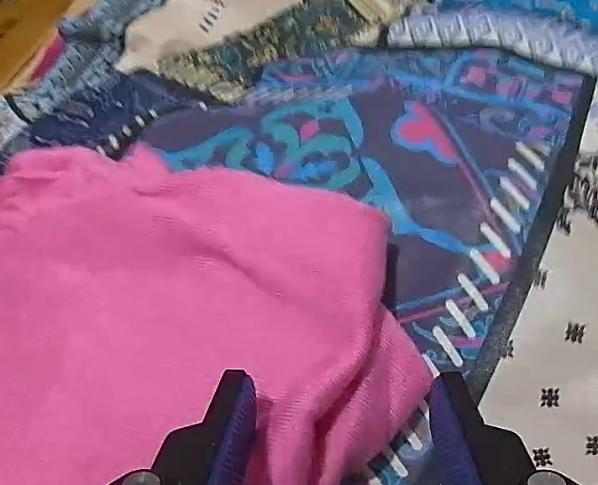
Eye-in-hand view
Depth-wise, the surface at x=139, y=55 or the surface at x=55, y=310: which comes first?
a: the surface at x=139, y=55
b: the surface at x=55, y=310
b: the surface at x=55, y=310
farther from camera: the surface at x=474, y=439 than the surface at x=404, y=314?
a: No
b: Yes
a: No
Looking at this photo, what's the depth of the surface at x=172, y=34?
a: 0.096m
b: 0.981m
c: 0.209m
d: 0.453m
d: 0.453m
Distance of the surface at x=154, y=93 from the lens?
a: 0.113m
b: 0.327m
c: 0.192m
b: 0.327m
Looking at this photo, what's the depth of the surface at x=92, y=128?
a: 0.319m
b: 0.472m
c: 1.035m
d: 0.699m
a: 0.319m
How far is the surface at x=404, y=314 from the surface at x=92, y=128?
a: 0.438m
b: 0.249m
b: 0.249m
